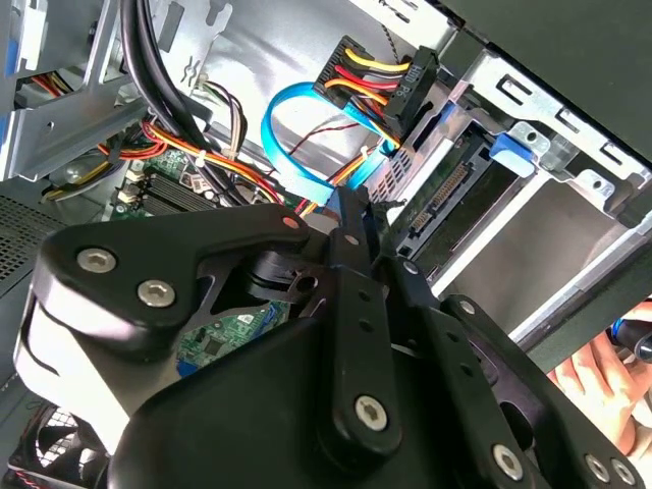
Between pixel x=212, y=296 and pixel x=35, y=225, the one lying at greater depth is pixel x=35, y=225.
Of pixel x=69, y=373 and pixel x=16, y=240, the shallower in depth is pixel x=69, y=373.
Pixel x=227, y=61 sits 0.285 m from the camera.
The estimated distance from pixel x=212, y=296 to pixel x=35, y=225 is 0.263 m.
